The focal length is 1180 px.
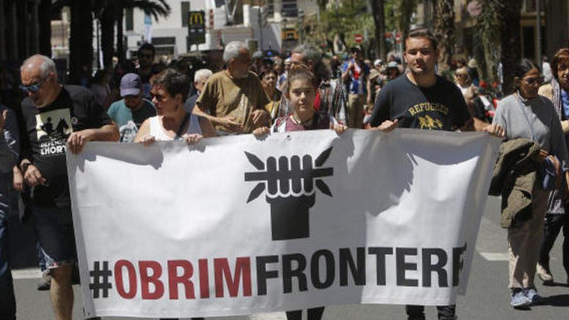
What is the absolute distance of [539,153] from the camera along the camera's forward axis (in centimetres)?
848

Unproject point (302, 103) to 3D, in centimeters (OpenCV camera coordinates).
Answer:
(10, -33, 683)

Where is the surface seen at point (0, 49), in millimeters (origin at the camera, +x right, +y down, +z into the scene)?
(-10952, -4281, 45494)

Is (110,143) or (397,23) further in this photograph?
(397,23)

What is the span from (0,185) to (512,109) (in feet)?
12.2

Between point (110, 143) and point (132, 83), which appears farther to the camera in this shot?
point (132, 83)

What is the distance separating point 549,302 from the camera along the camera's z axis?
8.84m

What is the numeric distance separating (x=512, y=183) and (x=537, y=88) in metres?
0.71

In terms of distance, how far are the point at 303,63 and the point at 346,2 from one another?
63.6 m

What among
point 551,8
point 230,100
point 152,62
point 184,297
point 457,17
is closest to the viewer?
point 184,297

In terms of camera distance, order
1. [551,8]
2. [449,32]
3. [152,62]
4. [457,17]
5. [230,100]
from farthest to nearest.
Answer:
[457,17] → [551,8] → [449,32] → [152,62] → [230,100]

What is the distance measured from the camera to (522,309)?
8634mm

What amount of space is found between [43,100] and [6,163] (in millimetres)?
462

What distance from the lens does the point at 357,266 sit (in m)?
6.53

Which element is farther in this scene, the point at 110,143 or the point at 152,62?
the point at 152,62

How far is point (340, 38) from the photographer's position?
246ft

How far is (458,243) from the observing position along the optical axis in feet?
21.6

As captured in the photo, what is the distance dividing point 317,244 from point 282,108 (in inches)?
41.6

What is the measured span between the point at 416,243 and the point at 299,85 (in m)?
1.13

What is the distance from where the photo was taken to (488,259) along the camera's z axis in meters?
10.8

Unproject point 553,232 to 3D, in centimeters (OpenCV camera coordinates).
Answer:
(216, 58, 948)

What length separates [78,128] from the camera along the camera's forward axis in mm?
7074

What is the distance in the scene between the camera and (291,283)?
6.49m
